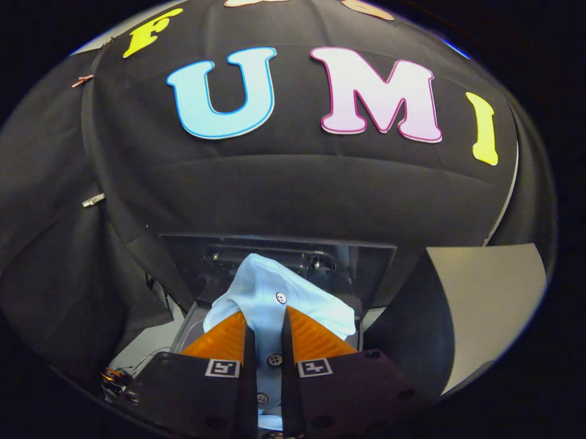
The pale blue shirt at pixel (265, 299) sits 5 in from the camera.
Looking at the washing machine at pixel (363, 259) and pixel (398, 111), the camera sits closer to the washing machine at pixel (363, 259).
Pixel (193, 217) has a depth from the camera of 25 in.
In this photo, of pixel (233, 187) and pixel (121, 246), the more distant one is pixel (121, 246).
Weighing pixel (149, 128) against pixel (315, 251) for camera distance, the nearer is pixel (315, 251).
